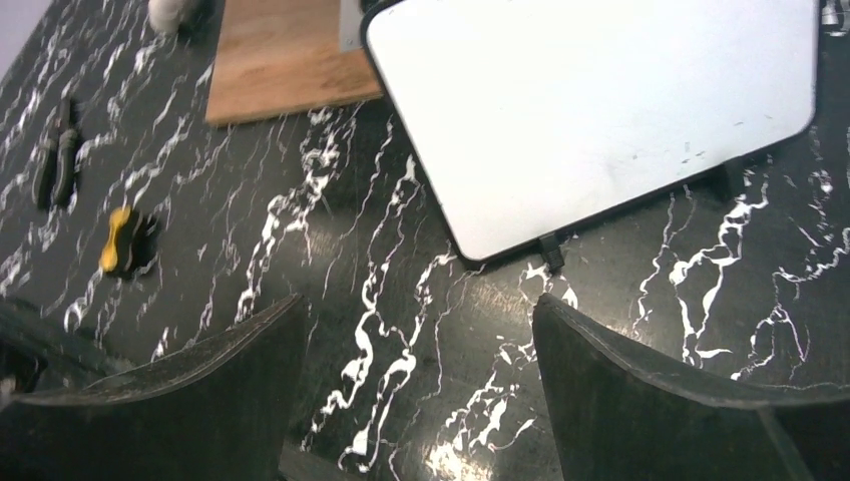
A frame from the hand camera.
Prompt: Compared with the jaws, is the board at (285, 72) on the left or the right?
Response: Left

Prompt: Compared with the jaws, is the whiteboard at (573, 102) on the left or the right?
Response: Right

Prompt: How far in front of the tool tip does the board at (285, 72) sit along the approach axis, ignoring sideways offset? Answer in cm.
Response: 39.7 cm

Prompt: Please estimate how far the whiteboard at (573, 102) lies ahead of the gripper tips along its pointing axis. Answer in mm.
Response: 195 mm

